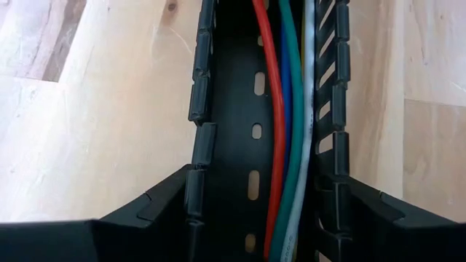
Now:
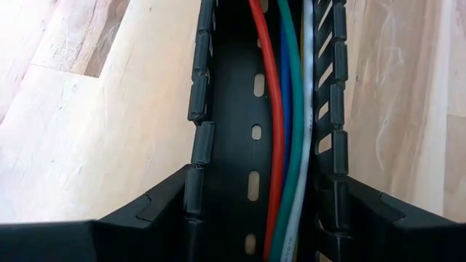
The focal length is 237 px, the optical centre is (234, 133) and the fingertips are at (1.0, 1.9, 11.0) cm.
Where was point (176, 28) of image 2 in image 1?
[137, 27]
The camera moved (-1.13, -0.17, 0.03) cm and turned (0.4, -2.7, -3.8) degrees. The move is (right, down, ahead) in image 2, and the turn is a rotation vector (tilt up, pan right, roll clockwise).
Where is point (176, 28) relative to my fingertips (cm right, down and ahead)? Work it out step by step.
In image 1: (137, 27)
Lens distortion: small
Corrected for the turn = (137, 27) rotated by (-0.4, 2.7, 3.8) degrees = (157, 25)
Shift in x = 157 - 176 = -19 px
Pixels from centre = 157 - 234 = -77 px
Depth = (focal length * move right - pixels from centre * move ahead) / shift = (237 * (-1.13) - (-77) * 0.03) / (-19) = (-267.81 - (-2.31)) / (-19) = -265.5 / (-19) = 14.0 cm
Right of the camera = (x - centre x) * depth / focal length = (176 - 234) * 14.0 / 237 = -3.4 cm
Down from the camera = (y - centre y) * depth / focal length = (28 - 133) * 14.0 / 237 = -6.2 cm
Offset = (right, down, depth) - fingertips = (-3.4, -6.2, 14.0) - (1.0, 1.9, 11.0) = (-4.4, -8.1, 3.0) cm
Would the fingertips close on that exact spot? no
